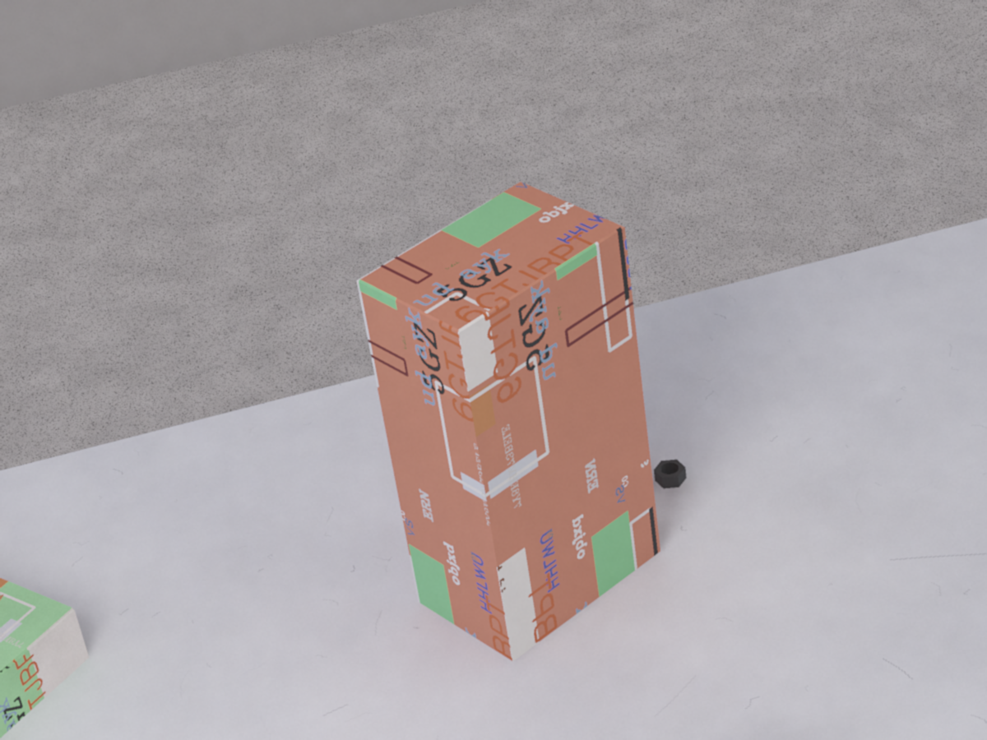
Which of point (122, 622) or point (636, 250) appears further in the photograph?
point (636, 250)

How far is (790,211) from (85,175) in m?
0.96

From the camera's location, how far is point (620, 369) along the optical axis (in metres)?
0.97

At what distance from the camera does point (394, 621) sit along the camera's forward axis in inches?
40.40

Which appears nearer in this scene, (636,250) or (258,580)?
(258,580)

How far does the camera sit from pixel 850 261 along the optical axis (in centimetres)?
121.0

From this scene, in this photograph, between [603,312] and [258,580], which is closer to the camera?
[603,312]

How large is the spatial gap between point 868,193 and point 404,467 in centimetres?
195.1

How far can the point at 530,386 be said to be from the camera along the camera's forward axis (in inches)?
36.86

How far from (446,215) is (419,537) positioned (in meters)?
1.95

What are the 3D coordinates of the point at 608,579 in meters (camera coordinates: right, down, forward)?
(0.050, 0.092, 1.021)

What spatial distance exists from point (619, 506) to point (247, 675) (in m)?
0.18

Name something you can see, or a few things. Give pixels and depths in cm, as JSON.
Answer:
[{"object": "nut", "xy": [669, 474], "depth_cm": 108.6}]

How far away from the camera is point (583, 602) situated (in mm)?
1014

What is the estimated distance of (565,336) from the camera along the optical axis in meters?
0.94

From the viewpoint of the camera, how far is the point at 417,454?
3.174 feet

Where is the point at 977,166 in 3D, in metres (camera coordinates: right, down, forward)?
(0.596, -0.251, 2.870)

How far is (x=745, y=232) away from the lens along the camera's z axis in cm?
281.6
